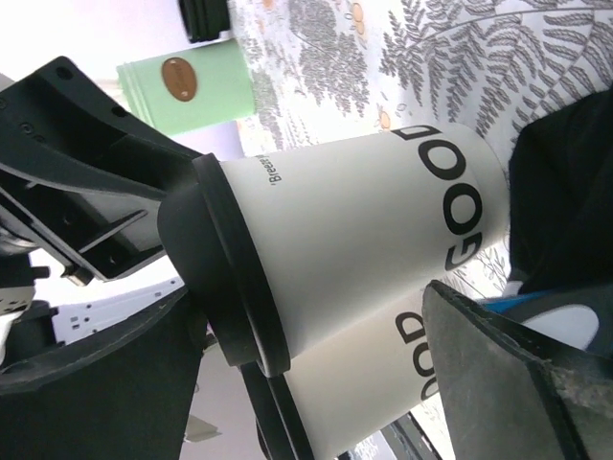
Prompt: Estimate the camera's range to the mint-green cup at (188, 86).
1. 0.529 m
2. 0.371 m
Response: 1

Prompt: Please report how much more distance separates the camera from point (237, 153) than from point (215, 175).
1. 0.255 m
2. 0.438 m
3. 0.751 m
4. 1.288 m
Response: 3

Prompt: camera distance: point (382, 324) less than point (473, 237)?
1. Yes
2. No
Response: 2

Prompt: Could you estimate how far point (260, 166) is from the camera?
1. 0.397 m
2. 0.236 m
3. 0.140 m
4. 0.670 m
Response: 3

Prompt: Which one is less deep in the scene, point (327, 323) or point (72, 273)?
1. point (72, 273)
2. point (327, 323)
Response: 2

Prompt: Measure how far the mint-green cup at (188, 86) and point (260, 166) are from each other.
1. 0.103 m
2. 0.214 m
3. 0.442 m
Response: 3

